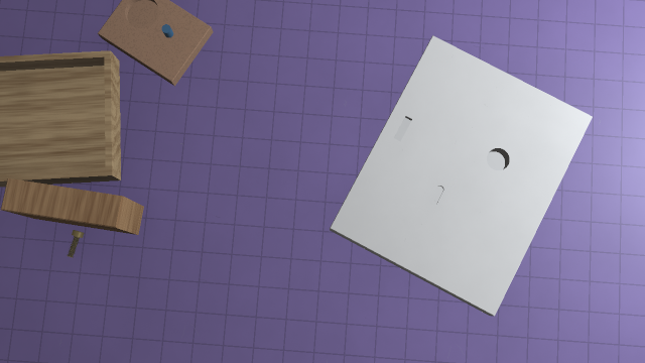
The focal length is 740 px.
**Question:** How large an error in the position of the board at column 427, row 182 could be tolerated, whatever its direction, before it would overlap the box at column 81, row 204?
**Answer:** 15.6cm

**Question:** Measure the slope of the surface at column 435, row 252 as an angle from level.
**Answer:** 0°

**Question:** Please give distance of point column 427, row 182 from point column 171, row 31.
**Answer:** 24.7cm

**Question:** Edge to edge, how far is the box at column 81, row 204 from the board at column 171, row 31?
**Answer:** 10.6cm

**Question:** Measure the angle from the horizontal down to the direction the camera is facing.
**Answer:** 81°

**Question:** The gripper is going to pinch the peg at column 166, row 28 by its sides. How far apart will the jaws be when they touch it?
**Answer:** 0.8cm

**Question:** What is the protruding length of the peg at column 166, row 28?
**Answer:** 1.2cm

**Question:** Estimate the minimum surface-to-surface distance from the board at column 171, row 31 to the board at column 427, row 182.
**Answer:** 17.0cm

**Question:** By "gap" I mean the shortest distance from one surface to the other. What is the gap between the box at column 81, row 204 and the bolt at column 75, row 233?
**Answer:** 0.4cm

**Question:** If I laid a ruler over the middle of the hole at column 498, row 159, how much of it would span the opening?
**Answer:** 1.9cm

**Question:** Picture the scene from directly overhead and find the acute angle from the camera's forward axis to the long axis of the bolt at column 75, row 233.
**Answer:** 16°

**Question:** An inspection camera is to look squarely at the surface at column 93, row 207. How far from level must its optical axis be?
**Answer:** 90°

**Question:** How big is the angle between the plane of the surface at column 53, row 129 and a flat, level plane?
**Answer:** 0°

